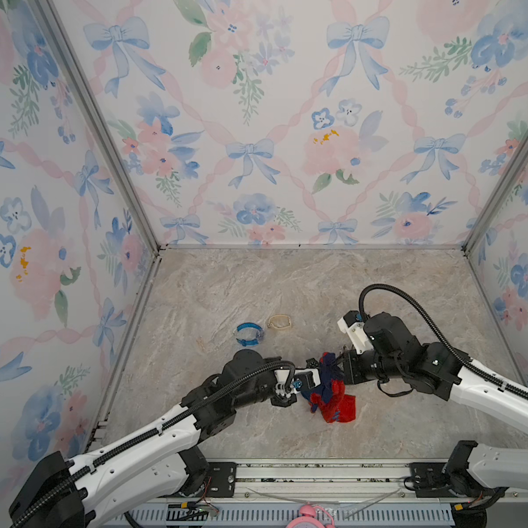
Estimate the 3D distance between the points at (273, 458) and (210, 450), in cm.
15.5
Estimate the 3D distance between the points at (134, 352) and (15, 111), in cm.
64.0
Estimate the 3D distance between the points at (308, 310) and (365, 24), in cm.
76.3
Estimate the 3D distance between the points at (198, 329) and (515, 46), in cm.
110.6
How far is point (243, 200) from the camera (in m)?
1.123
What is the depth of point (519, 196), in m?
1.008
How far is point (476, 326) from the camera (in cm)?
102.7
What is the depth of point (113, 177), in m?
0.995
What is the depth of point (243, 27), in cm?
75.6
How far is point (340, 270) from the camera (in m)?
1.178
